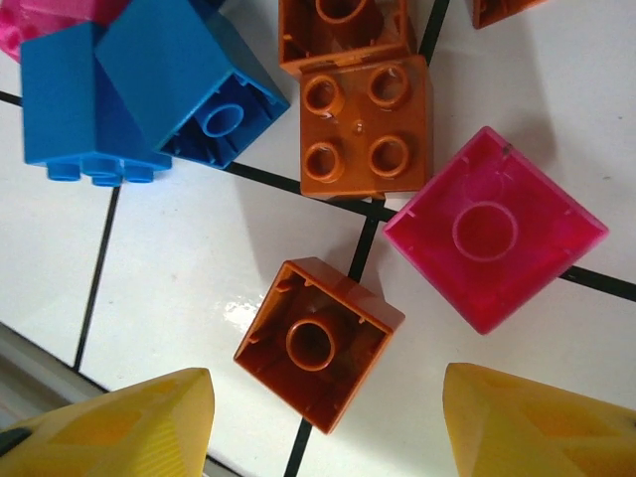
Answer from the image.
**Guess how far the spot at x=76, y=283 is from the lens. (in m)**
I'd say 0.159 meters.

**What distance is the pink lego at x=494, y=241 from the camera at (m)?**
Its depth is about 0.084 meters.

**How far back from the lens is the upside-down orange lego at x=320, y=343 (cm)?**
It's 10.8 centimeters away.

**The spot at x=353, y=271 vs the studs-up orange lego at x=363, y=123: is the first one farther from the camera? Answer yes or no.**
yes

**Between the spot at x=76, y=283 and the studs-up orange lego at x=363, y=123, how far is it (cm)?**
Around 13.5 centimeters.

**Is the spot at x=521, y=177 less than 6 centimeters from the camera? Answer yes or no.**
no

